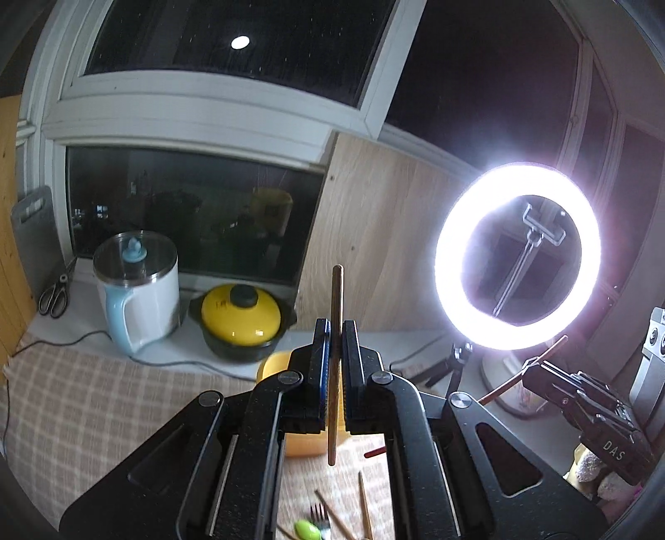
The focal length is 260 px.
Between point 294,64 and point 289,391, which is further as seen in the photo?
point 294,64

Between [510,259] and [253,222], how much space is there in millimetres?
937

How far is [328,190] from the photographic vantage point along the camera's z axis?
1.422ft

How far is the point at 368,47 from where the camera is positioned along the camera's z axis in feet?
1.15

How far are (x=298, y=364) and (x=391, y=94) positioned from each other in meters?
0.48

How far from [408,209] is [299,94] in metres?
0.31

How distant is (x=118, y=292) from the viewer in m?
0.27

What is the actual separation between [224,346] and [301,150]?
0.35 meters

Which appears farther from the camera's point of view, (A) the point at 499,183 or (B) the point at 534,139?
(B) the point at 534,139

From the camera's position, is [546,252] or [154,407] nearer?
[154,407]

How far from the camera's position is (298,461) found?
0.946 ft

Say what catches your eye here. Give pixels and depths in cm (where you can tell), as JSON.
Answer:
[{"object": "yellow utensil bin", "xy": [271, 366], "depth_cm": 28.3}, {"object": "yellow-lidded pot", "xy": [240, 320], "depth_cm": 38.7}, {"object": "lit ring light", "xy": [518, 261]}, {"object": "wooden chopstick", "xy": [336, 300], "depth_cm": 13.4}]

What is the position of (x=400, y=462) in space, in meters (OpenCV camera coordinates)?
(0.016, 0.049, 0.047)

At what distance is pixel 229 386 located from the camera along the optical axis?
1.196 ft

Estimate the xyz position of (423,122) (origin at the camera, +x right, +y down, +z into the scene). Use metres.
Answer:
(0.200, -0.312, 0.485)

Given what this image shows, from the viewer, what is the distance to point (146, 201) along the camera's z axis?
1.384 ft

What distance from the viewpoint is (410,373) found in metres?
0.52

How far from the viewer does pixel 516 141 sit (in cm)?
56.9
